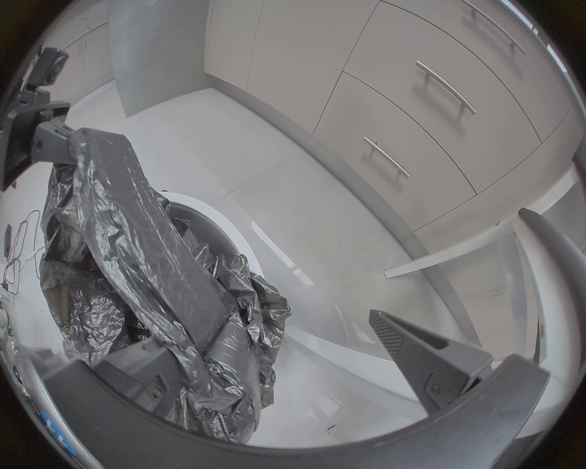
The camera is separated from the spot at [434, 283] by 50.4 centimeters.
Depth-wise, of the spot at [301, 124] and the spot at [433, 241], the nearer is the spot at [433, 241].
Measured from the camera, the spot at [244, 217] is 41.6 centimeters away.
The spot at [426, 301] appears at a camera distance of 48.2 centimeters.
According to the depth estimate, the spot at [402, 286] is 47.5 centimeters from the camera.
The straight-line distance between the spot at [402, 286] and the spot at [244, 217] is 56.8 centimeters.
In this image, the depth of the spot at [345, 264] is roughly 44.7 centimeters.
